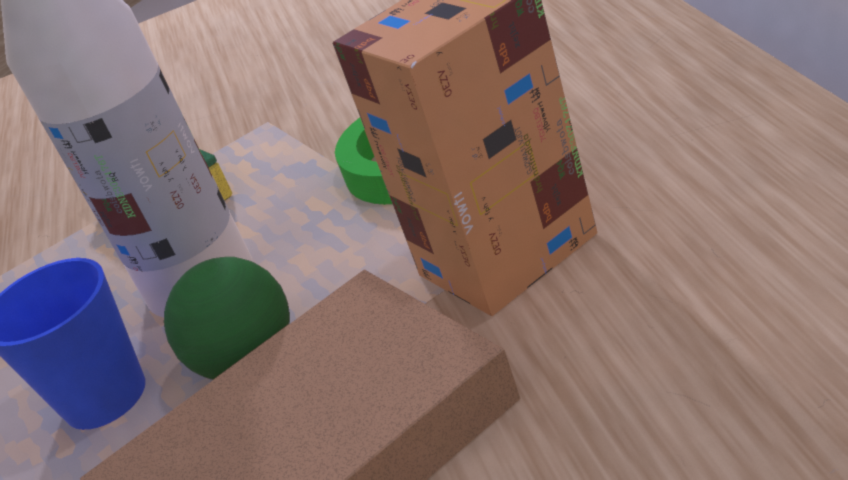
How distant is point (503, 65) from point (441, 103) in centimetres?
4.2

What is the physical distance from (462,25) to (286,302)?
0.621 feet

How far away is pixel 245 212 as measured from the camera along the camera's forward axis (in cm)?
75.9

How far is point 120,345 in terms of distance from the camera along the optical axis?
0.599 metres

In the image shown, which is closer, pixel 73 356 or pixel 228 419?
pixel 228 419

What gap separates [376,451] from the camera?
1.568 ft

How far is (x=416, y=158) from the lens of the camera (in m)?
0.546

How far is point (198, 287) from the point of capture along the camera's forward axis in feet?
1.866

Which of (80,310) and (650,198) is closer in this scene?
(80,310)

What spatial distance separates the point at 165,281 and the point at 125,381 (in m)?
0.077

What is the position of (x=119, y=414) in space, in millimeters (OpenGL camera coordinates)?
(-178, -102, -610)

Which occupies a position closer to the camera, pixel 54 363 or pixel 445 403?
pixel 445 403

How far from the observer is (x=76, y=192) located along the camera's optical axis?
0.866 metres

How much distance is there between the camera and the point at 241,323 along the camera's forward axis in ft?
1.851

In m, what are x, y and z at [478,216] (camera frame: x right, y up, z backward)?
(0.029, 0.012, -0.555)

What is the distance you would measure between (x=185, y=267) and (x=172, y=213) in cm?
3.9

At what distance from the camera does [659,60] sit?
762mm
